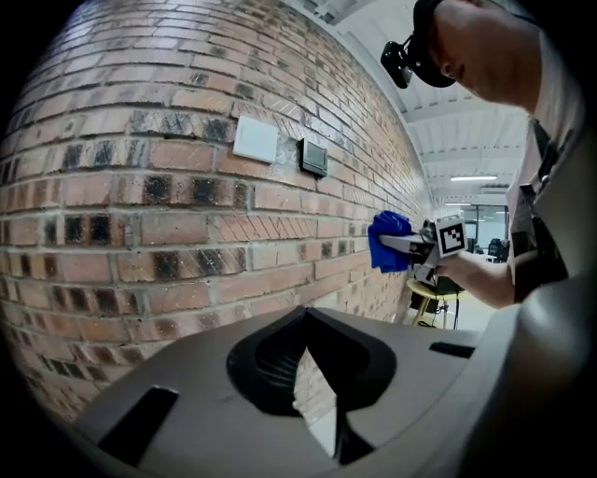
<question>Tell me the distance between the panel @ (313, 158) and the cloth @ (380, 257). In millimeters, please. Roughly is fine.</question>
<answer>The distance is about 296 mm.</answer>
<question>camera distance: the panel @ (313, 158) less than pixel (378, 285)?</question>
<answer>yep</answer>
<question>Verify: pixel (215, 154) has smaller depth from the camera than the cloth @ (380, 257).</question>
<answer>yep</answer>
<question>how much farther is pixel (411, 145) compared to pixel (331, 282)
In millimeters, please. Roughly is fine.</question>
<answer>Just about 974 mm.</answer>
